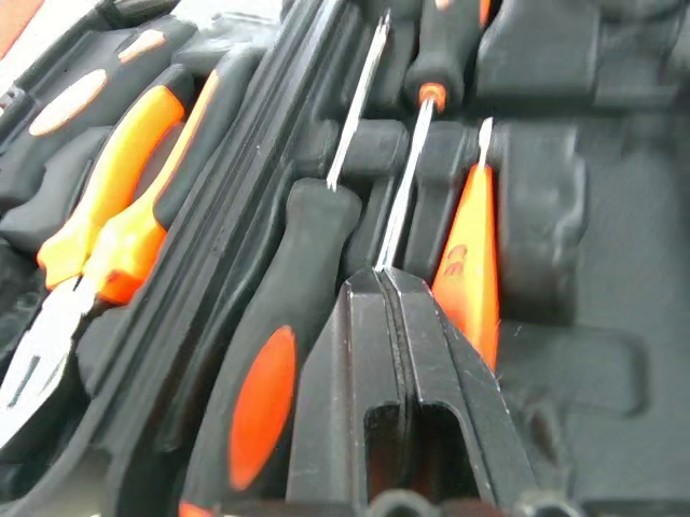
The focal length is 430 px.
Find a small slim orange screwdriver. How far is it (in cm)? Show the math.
Pixel: (470, 253)
Edges: (440, 261), (496, 259)
Size in pixels = sqrt((496 - 440)**2 + (261 - 259)**2) = 56 px
Physical size ~ 1.3 cm
Distance from the camera = focal length * physical size / size in pixels = 430 * 1.3 / 56 = 10.0 cm
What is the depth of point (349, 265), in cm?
11.5
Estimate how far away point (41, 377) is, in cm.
11.0
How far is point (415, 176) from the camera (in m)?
0.124
